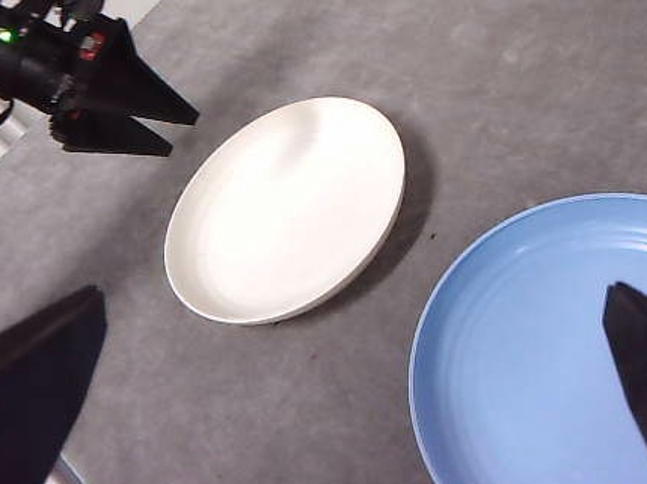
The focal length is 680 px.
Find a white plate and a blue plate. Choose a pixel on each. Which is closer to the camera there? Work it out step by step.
White plate: pixel (285, 208), depth ~ 52.3 cm
Blue plate: pixel (539, 356), depth ~ 36.6 cm
Depths: 36.6 < 52.3
Closer: blue plate
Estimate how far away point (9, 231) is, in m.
0.672
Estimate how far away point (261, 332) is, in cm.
46.3
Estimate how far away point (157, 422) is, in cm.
45.3
